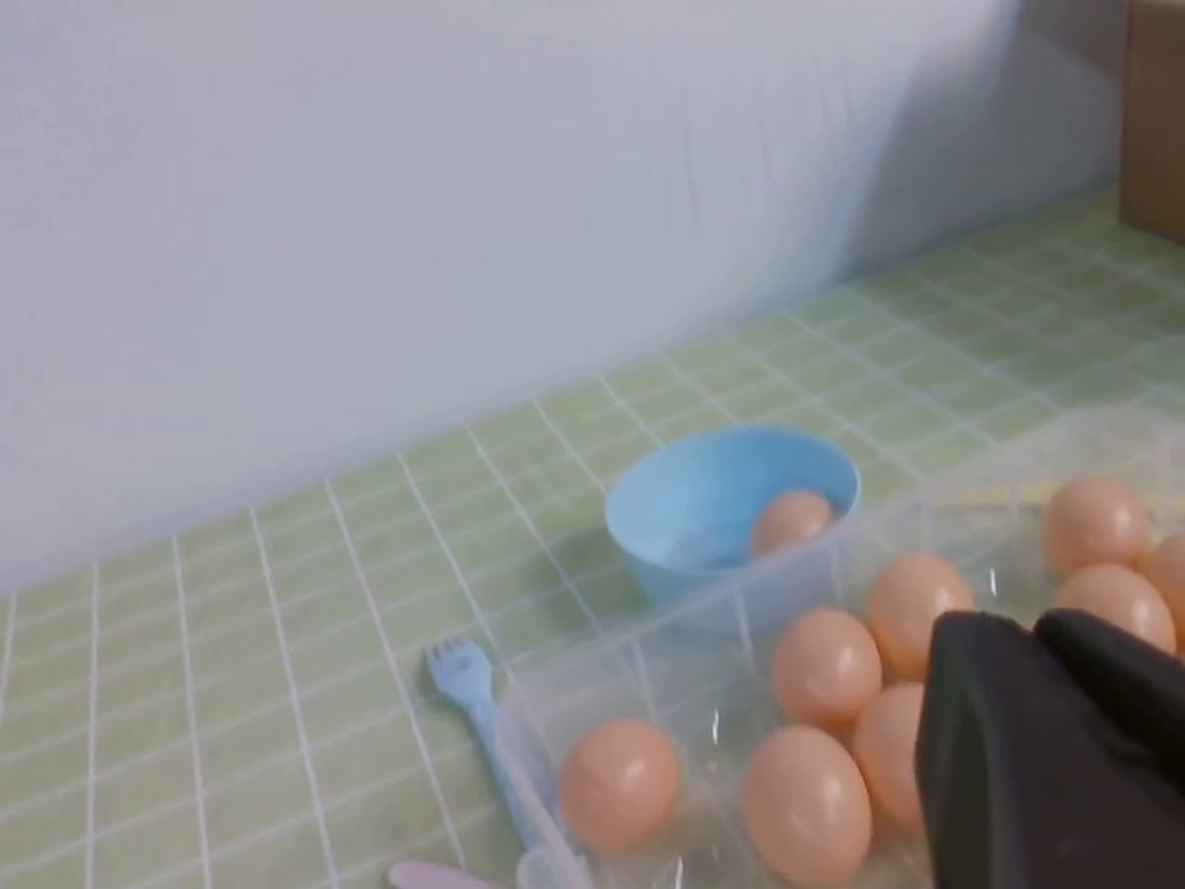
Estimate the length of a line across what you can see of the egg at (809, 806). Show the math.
Actual size ≈ 4.2 cm
Edges: (743, 806), (869, 806)
Apparent size = 869 − 743 = 126 px
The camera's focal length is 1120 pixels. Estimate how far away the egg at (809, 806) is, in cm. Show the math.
Depth = focal length × actual size ÷ apparent size = 1120 × 4.2 ÷ 126 = 37.3 cm
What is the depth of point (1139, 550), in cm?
45.4
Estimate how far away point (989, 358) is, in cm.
67.6
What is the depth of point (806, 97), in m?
0.745
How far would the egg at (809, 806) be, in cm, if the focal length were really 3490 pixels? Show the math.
Depth = focal length × actual size ÷ apparent size = 3490 × 4.2 ÷ 126 = 116.3 cm
